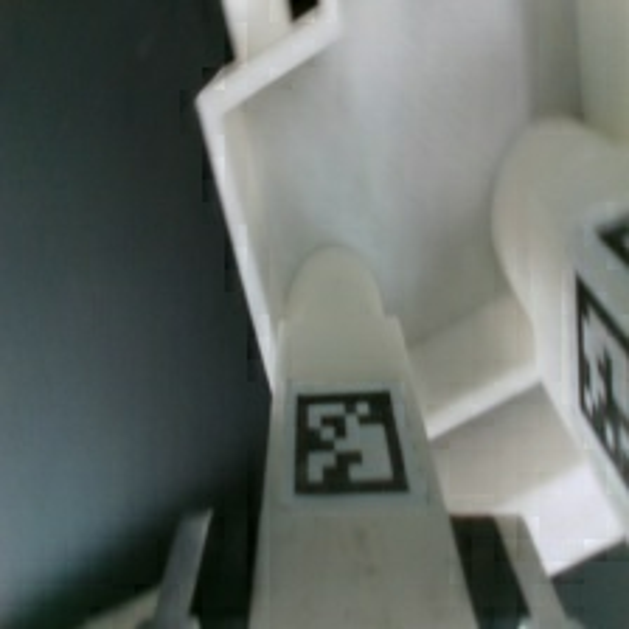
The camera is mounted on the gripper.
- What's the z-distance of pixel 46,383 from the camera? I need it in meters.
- 0.15 m
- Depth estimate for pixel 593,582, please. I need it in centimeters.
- 18 cm
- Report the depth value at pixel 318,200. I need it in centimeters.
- 14 cm
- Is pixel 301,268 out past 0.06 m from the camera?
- Yep
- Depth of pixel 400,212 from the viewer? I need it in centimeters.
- 14 cm
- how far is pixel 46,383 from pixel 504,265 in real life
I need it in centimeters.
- 15 cm
